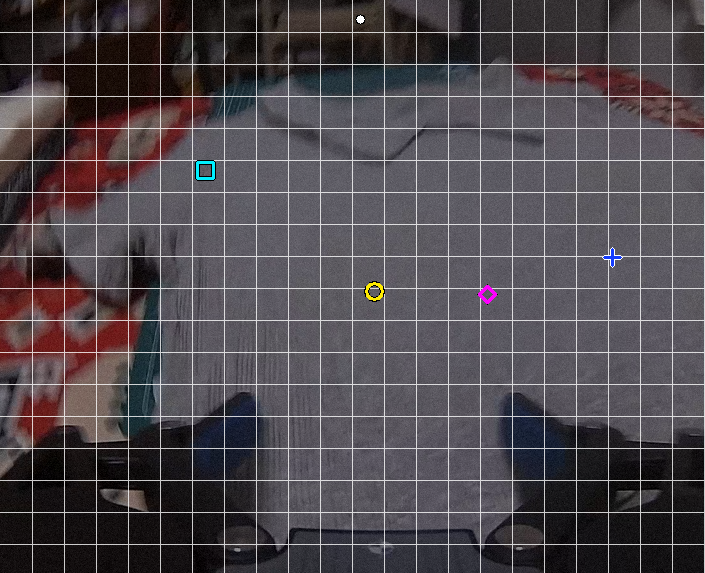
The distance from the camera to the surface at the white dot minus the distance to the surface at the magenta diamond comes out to 97.0 cm.
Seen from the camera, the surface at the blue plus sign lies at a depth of 22.2 cm.
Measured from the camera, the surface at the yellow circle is 21.6 cm away.
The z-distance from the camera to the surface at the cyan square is 33.0 cm.
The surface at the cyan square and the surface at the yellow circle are 18.7 cm apart.
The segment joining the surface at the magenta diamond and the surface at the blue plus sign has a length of 7.9 cm.
